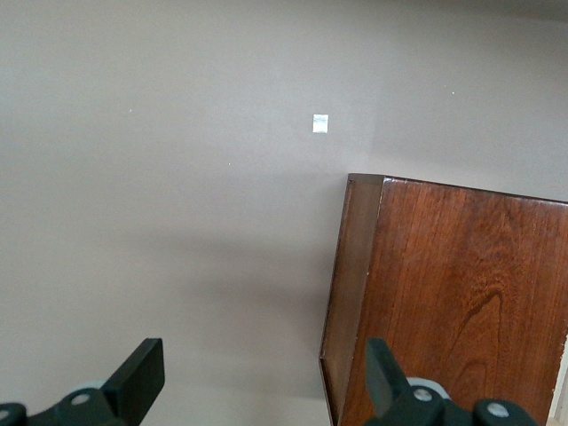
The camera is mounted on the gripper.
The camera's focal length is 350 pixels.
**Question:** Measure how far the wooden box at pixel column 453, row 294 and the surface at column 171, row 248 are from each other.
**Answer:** About 44 centimeters

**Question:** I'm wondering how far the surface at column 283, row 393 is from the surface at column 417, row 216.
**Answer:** About 45 centimeters

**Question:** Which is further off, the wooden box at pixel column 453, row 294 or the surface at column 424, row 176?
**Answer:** The surface at column 424, row 176

